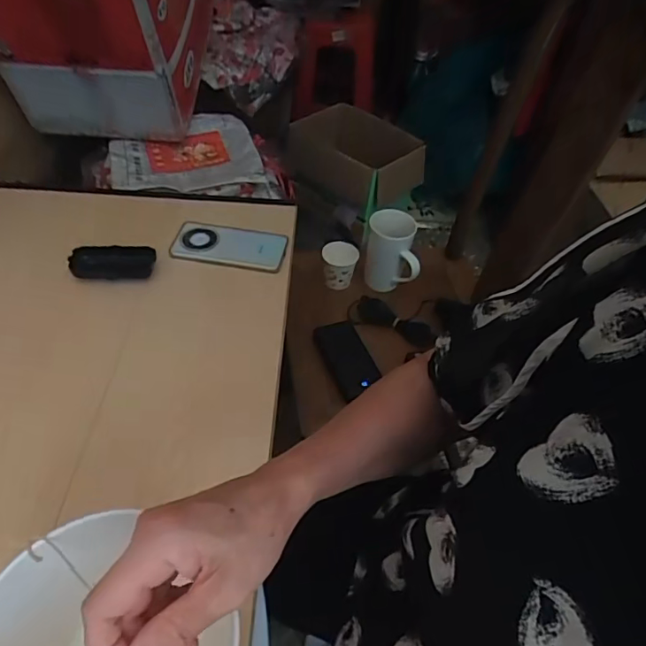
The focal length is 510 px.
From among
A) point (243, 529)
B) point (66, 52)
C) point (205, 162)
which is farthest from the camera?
point (205, 162)

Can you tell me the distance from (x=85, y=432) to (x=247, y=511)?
1.077ft

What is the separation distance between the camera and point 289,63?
160.1cm

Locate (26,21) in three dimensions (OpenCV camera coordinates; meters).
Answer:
(-0.550, -0.560, 0.941)

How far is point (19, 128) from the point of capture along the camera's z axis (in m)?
1.150

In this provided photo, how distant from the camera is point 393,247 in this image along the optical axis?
0.949 meters

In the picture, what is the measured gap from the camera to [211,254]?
748 mm

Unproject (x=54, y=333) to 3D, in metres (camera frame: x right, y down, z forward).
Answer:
(-0.329, 0.012, 0.621)

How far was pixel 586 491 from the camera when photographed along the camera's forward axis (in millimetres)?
253

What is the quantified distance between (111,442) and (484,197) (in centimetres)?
90.8

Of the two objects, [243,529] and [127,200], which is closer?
[243,529]

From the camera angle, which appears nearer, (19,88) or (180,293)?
(180,293)

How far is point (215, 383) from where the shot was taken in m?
0.627

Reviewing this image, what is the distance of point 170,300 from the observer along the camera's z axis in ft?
2.287

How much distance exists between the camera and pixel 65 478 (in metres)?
0.505

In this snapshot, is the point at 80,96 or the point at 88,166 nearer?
the point at 80,96

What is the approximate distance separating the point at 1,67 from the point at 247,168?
1.757ft

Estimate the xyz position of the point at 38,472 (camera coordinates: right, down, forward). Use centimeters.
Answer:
(-28.2, 14.8, 50.1)

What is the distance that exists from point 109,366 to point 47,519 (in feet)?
0.618

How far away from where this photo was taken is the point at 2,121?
43.59 inches

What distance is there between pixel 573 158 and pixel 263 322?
514 millimetres

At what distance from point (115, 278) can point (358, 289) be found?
0.515m

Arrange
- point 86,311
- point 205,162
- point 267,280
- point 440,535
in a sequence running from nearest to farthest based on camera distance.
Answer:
point 440,535 < point 86,311 < point 267,280 < point 205,162
